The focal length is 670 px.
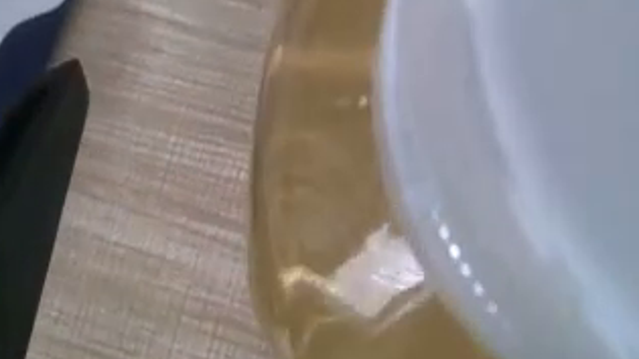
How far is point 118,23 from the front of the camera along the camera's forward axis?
19.8 centimetres

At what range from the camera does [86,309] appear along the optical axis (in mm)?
186

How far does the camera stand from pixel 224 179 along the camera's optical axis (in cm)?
19.2

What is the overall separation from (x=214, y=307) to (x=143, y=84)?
2.70 inches

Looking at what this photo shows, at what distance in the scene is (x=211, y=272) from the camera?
18.8 centimetres

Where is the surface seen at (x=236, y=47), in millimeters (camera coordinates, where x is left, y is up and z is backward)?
(25, 40, -198)

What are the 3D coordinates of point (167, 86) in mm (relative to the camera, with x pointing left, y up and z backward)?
(45, 28, -195)

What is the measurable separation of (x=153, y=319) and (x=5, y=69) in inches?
3.09

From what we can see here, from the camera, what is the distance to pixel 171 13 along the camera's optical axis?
0.199 m

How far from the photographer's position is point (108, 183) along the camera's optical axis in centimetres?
19.1

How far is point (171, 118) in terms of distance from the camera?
19.4 centimetres

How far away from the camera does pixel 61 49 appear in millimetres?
196

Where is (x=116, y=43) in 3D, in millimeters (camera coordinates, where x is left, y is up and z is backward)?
(62, 42, -197)

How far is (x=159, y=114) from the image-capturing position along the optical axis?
19.4 cm
